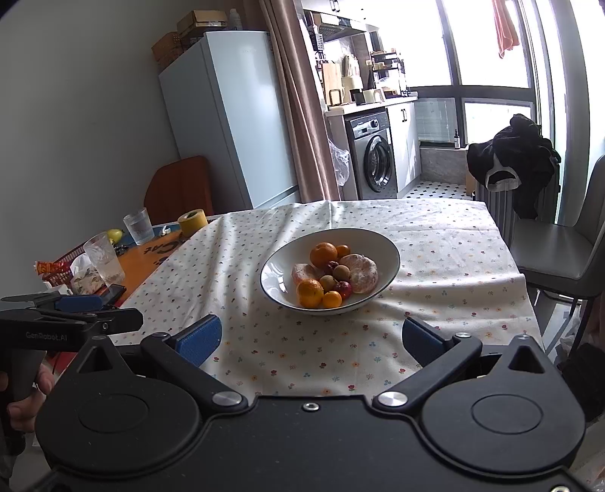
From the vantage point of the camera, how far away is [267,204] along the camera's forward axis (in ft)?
4.366

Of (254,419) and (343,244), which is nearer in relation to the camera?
(254,419)

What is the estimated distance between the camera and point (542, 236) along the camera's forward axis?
85.7 cm

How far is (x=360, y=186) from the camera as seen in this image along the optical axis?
1886mm

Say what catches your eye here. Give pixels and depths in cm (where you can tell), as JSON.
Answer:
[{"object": "bowl", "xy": [389, 246], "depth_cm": 41.4}, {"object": "fridge", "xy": [226, 113], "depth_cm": 105.5}, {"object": "red snack packet", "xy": [51, 268]}, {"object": "fruits", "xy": [337, 274], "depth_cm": 39.9}]

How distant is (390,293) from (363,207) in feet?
1.038

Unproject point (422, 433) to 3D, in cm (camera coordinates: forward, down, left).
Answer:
(4.3, 3.6, -2.2)

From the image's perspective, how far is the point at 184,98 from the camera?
1149 mm

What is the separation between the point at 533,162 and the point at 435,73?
6.520 ft

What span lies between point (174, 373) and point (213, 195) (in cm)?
142.2

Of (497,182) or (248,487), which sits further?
(497,182)

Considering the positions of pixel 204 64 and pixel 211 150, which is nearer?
pixel 204 64

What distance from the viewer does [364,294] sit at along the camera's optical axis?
1.236ft

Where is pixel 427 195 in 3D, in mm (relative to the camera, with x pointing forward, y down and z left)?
(2463, -514, -1096)

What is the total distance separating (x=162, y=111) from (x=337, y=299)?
1507 millimetres

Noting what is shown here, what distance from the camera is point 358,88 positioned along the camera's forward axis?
205.1 centimetres

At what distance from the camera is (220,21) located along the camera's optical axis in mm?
977

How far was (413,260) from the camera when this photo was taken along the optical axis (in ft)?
1.408
